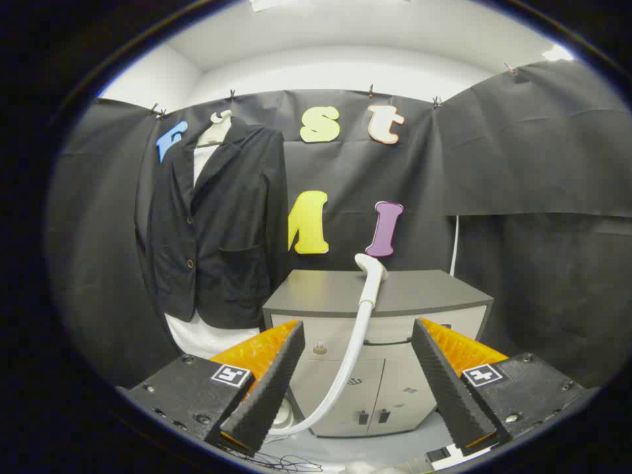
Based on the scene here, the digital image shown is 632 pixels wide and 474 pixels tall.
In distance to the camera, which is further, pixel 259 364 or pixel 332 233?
pixel 332 233

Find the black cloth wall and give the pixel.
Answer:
(553, 171)

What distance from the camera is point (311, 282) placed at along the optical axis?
1.934 feet

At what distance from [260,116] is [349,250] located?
36.76 inches

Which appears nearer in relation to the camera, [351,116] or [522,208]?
[522,208]

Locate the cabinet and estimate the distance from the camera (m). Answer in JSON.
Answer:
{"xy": [395, 293], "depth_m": 0.473}

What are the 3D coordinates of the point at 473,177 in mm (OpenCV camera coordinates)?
(609, -285, 642)

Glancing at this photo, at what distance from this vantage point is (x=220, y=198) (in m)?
0.499

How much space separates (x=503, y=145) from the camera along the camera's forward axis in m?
0.445

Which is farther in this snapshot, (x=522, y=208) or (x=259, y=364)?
(x=522, y=208)

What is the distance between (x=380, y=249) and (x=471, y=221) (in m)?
0.472

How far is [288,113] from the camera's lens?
0.917 m

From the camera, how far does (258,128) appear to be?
523 millimetres

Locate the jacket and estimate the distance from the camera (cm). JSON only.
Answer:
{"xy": [224, 224], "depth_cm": 49.9}

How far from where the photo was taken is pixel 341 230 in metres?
0.960

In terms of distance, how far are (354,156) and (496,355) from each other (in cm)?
99.5

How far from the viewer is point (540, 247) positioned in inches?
14.66

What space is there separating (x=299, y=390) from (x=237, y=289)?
35.4cm

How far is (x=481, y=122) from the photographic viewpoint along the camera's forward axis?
0.524 metres

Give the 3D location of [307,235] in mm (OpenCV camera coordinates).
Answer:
(-40, -8, 945)
